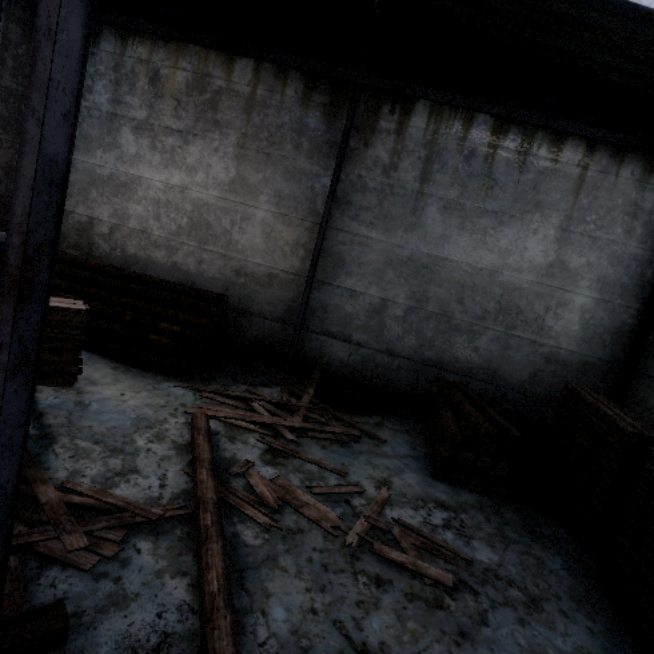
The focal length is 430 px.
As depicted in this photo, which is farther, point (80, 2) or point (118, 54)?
point (118, 54)

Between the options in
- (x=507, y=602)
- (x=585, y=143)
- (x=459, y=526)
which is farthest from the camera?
(x=585, y=143)

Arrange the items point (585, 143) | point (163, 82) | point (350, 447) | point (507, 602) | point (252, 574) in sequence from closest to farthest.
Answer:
point (252, 574), point (507, 602), point (350, 447), point (585, 143), point (163, 82)

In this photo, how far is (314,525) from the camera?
561 cm

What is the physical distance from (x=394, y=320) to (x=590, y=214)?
516cm

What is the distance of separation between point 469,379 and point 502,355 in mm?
1001

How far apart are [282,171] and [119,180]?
14.2ft

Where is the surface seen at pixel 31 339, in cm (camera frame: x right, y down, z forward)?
(-193, 8, 298)

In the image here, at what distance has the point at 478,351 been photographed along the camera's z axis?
10240 mm

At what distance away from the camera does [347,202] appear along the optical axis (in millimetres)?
10327

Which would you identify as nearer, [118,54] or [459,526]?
[459,526]

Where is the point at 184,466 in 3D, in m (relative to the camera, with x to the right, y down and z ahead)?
(-1.96, 1.94, 6.23)

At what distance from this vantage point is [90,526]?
4.70 meters

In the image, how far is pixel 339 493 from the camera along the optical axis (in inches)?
251

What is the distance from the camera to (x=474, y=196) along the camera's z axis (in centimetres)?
972

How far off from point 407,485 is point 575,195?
7.46m

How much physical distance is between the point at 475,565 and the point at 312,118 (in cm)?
965

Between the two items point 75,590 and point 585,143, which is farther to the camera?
point 585,143

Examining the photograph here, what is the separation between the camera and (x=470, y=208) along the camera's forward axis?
9.78m

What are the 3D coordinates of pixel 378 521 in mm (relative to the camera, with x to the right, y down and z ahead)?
(716, 2630, 5854)

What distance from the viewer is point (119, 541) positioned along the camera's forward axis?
4654 mm

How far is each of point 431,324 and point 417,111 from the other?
199 inches

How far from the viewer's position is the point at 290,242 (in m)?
10.8
